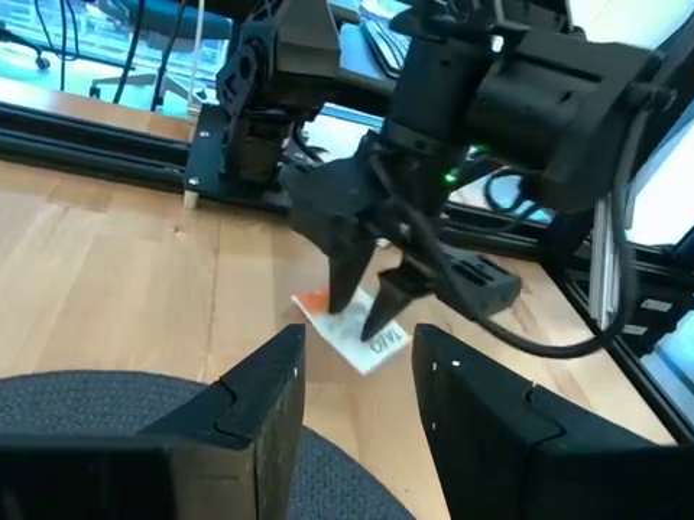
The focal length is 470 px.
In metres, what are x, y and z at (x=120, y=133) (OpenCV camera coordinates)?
(-0.222, -0.124, 0.445)

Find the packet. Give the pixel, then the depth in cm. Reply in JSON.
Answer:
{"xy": [373, 347], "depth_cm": 35.6}

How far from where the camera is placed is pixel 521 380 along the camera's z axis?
0.257ft

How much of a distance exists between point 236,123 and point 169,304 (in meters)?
0.173

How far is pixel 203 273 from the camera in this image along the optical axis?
0.356m

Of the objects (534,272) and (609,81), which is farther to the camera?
(534,272)

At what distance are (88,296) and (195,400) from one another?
27.8 cm

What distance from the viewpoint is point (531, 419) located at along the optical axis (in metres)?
0.065

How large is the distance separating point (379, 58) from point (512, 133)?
0.631 m

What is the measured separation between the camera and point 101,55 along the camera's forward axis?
2.436 metres

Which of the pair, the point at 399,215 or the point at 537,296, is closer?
the point at 399,215

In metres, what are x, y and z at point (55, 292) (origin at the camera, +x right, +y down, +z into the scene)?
(-0.192, 0.021, 0.294)

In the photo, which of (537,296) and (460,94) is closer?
(460,94)

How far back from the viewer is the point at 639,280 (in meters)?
0.602

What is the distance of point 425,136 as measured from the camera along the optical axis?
0.902 feet

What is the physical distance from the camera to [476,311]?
26.6 cm

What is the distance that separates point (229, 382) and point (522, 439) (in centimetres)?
4.3

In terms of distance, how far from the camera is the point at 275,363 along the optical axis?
0.266 feet
